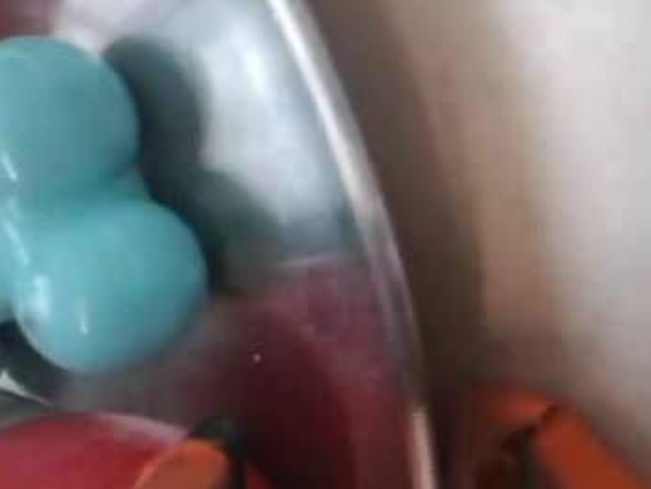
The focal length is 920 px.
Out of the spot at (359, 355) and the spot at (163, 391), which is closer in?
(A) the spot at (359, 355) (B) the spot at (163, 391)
(A)

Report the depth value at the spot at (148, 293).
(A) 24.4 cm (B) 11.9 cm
(B)

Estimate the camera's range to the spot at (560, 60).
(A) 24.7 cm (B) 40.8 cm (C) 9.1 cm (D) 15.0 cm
(C)

